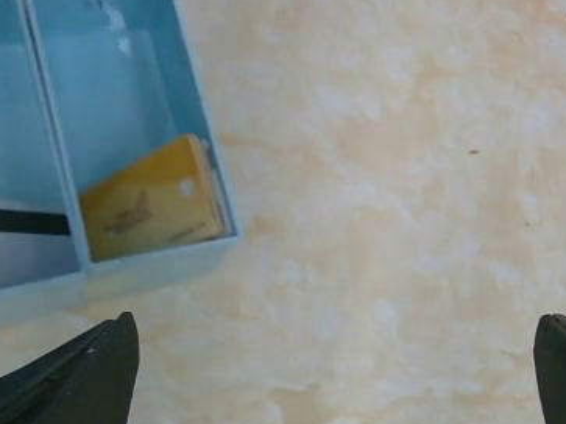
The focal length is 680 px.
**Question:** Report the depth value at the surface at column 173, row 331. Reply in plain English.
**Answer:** Roughly 38.0 cm from the viewpoint.

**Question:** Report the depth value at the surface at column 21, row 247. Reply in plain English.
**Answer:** Roughly 34.1 cm from the viewpoint.

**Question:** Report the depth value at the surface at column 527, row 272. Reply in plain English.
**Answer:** Roughly 44.0 cm from the viewpoint.

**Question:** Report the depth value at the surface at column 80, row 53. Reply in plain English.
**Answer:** Roughly 41.1 cm from the viewpoint.

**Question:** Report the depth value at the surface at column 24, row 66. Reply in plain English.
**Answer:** Roughly 39.7 cm from the viewpoint.

